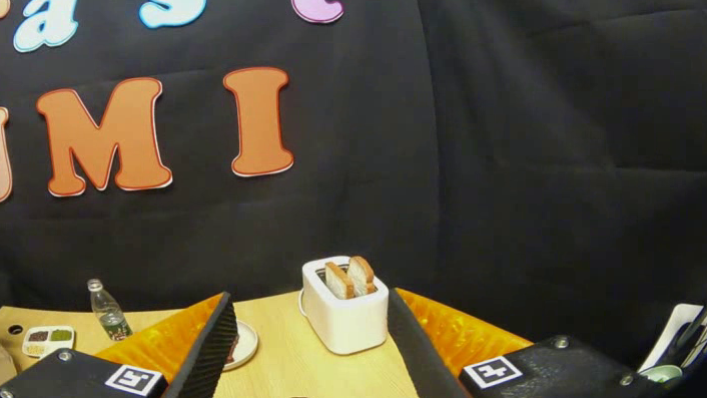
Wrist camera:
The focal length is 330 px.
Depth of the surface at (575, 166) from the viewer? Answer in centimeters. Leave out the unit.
63
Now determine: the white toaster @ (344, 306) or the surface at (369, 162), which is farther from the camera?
surface at (369, 162)
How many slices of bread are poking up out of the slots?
There are two slices of bread.
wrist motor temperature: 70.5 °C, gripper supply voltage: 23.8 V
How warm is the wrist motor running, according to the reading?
70.5 °C
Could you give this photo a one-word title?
Breakfast
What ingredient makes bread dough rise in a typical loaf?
Yeast
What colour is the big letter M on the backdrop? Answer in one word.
Orange
